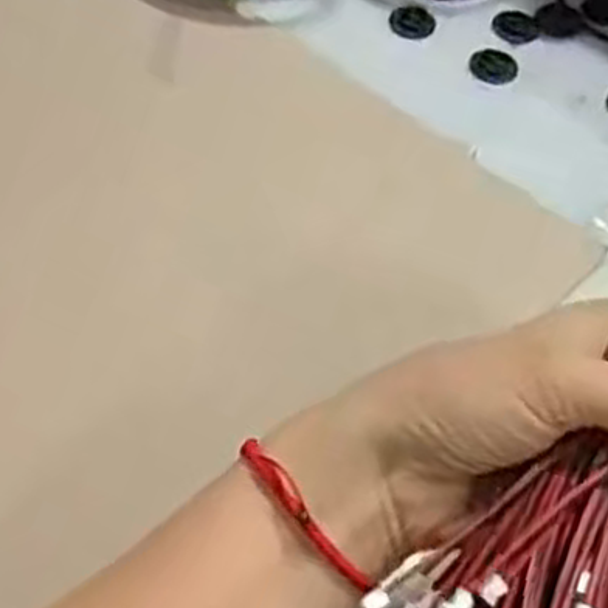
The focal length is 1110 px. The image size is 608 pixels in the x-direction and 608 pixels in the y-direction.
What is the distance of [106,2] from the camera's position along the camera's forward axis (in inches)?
24.24

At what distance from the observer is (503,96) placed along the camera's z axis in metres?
0.590

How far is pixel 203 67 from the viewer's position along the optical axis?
1.926ft

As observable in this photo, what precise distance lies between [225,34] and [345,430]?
0.332m

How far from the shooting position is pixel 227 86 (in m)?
0.580

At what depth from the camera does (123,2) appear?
24.33 inches

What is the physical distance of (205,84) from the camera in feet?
1.898

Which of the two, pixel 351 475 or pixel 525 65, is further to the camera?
pixel 525 65

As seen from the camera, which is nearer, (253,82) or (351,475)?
(351,475)

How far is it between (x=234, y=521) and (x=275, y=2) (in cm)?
36.0

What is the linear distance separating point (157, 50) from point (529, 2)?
0.692ft

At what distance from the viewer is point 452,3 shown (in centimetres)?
63.0

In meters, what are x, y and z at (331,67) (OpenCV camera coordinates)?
(0.014, -0.127, 0.592)

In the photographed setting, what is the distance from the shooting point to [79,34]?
1.950 ft

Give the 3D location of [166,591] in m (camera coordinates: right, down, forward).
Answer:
(-0.042, 0.088, 0.342)

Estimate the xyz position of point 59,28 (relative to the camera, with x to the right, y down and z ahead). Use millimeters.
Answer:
(-134, -151, 595)

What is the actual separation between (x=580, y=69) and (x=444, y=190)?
0.127m

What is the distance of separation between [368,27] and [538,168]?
0.132m

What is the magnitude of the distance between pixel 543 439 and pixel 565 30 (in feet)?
1.186

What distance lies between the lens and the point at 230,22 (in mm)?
613
